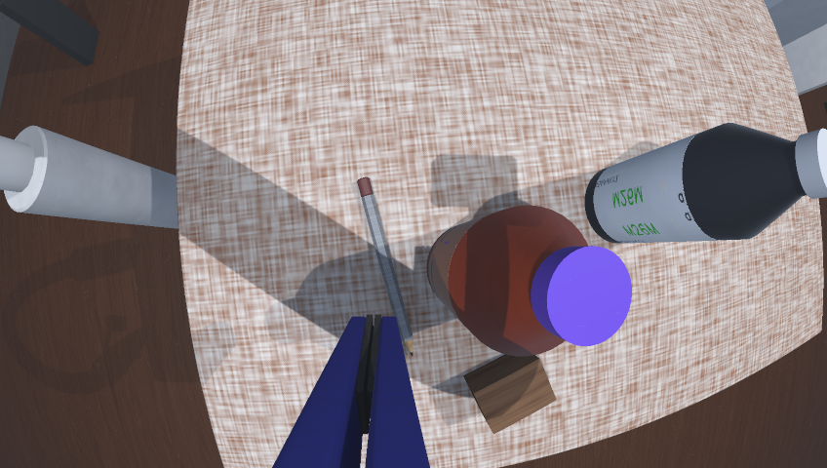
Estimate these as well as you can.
Where is the bottle at (707, 186) relative to my fingertips, in my own frame? [m]
0.160 m to the right / 0.044 m up / 0.041 m forward
In the image from the wrist camera, what shift lines the gripper up on the bottle at (505, 272)? [m]
0.045 m to the right / 0.015 m up
Is the gripper going to be short of the pencil even after moving 0.07 m in the direction it points?
yes
